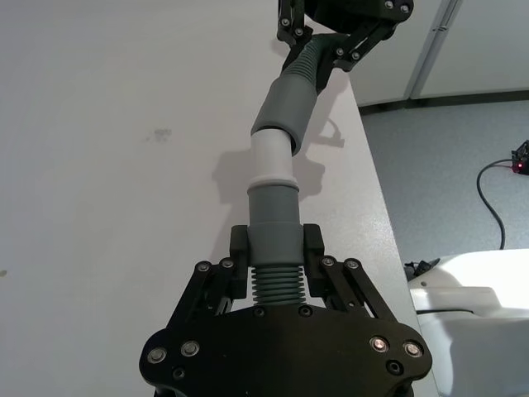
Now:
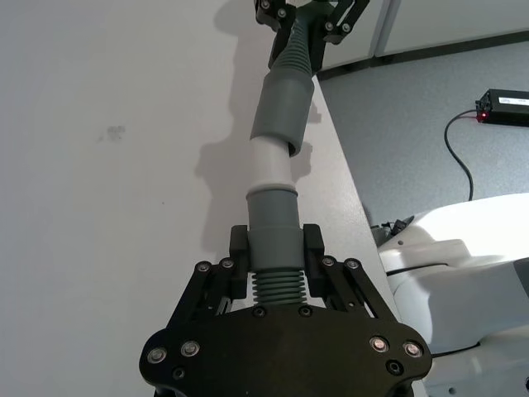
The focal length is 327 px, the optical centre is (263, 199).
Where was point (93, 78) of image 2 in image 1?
[148, 86]
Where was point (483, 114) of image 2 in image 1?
[520, 165]
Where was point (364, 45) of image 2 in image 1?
[401, 87]
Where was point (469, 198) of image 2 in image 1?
[500, 248]
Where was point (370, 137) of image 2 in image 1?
[400, 176]
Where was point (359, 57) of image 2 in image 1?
[394, 98]
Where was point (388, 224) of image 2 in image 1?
[412, 264]
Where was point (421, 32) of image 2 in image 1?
[458, 79]
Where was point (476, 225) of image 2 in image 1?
[507, 275]
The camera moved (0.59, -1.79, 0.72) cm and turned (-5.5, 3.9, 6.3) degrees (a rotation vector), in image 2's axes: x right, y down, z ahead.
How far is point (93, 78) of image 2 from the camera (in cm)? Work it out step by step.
Match in image 1: (148, 86)
Lens distortion: small
With the camera's turn undone = (148, 86) rotated by (5.5, -3.9, -6.3) degrees = (103, 61)
Parallax in y = 61 - 78 = -17 px
Pixels from centre = 61 - 199 = -138 px
Depth = (focal length · move down - pixels from centre · move ahead) / parallax = (327 · (-1.79) - (-138) · 0.72) / (-17) = (-585.33 - (-99.36)) / (-17) = -485.97 / (-17) = 28.6 cm
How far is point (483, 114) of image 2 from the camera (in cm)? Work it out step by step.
Match in image 1: (520, 165)
Lens distortion: small
With the camera's turn undone = (520, 165) rotated by (5.5, -3.9, -6.3) degrees = (483, 109)
Parallax in y = 109 - 114 = -5 px, too small to triangulate
Estimated depth ≈ 104.6 cm
